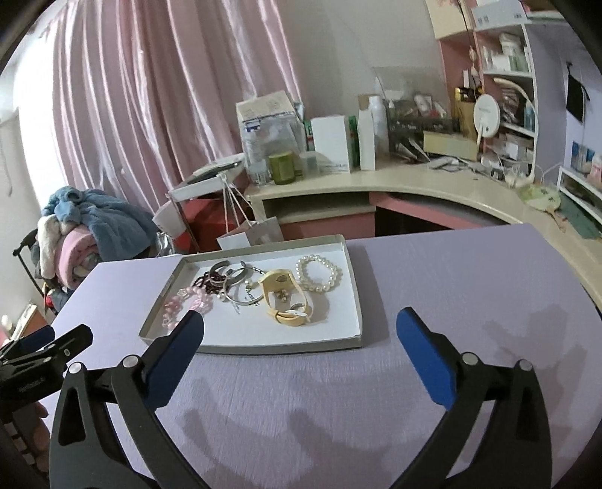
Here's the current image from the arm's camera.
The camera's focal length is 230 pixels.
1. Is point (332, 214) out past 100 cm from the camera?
no
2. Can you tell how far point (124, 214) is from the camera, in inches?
37.7 in
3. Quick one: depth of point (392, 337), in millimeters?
229 mm
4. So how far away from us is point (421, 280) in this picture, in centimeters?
28.7 cm
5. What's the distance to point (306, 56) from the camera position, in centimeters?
73.4 cm
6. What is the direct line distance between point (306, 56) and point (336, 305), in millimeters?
971 mm
